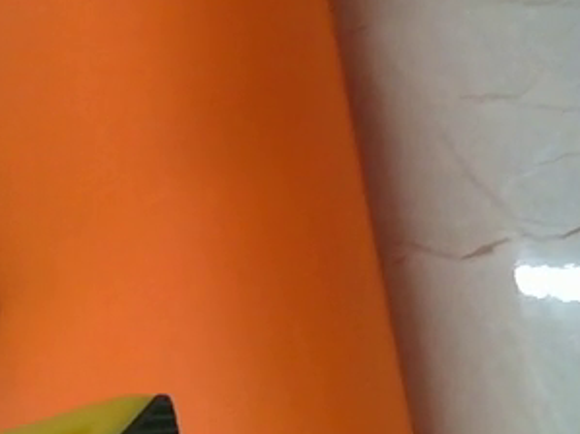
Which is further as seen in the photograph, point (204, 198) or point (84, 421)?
point (204, 198)

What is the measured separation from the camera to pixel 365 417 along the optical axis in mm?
153

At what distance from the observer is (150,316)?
14.4 cm

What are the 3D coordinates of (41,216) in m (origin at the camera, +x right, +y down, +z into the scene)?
(-0.045, -0.001, 0.148)

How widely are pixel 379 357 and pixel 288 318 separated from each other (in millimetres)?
25

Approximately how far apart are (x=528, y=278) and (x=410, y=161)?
3.3 centimetres

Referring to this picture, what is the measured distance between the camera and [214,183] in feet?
0.436

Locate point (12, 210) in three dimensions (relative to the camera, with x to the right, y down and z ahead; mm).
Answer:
(-51, -2, 151)

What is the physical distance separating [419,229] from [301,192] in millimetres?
33

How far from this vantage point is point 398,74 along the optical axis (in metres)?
0.145

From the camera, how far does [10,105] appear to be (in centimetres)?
14.3

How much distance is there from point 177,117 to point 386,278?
6.4 cm

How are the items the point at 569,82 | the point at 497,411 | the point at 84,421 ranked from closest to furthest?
the point at 84,421
the point at 569,82
the point at 497,411

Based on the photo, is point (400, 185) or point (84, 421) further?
point (400, 185)

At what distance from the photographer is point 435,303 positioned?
0.533ft

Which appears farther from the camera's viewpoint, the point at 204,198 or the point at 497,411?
the point at 497,411

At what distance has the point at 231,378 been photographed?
144mm

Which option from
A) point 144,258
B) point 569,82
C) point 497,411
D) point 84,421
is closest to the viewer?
point 84,421

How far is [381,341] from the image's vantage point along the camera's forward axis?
156 mm

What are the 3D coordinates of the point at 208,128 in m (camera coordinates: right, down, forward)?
(-0.013, -0.015, 0.130)

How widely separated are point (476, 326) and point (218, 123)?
0.226ft

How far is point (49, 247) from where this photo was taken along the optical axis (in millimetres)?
149
